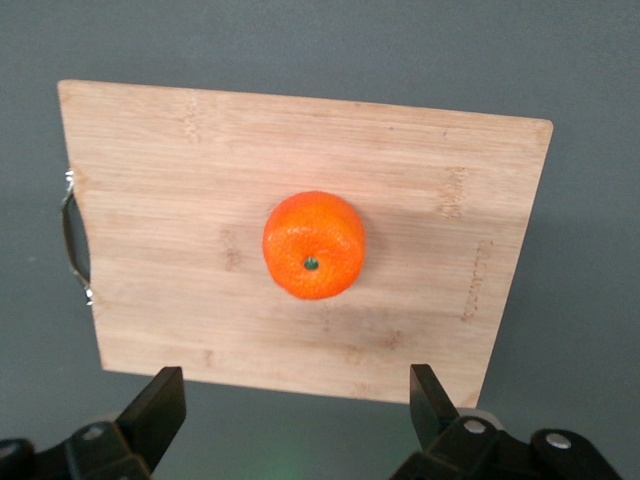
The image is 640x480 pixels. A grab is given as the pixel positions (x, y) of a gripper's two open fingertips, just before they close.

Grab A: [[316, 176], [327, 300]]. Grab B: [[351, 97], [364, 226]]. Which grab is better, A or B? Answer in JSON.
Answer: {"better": "A", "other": "finger_hits_object"}

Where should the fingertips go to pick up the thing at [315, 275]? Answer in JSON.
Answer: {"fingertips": [[250, 225], [378, 255]]}

